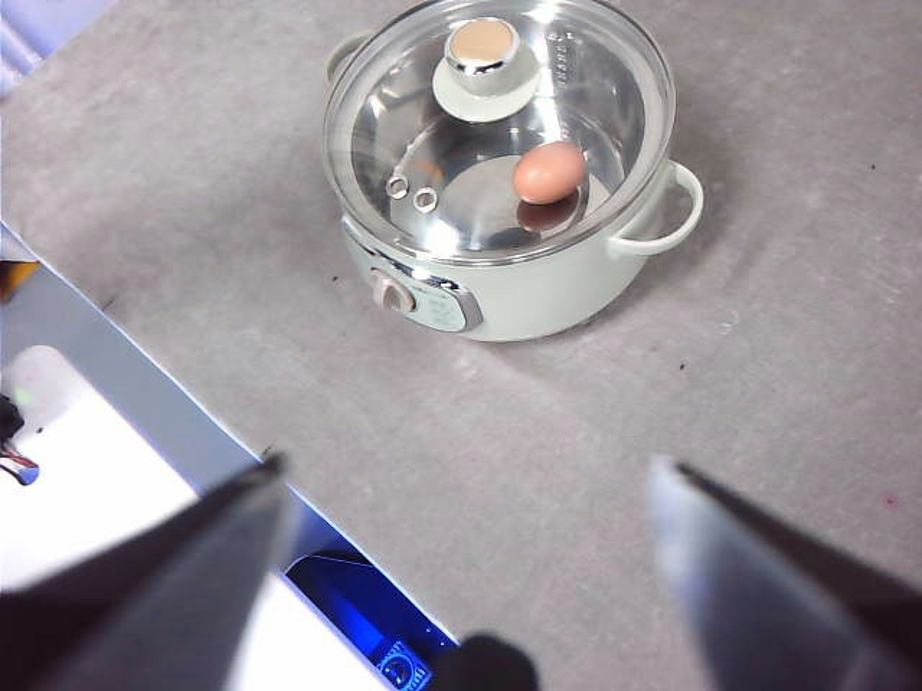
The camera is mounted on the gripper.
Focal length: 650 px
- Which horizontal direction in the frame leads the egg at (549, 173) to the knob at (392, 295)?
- Left.
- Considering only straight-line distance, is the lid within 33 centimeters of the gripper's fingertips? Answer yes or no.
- No.
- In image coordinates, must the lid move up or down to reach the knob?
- Down.
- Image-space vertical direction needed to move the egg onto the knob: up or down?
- Down.
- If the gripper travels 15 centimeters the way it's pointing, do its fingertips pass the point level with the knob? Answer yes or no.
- No.
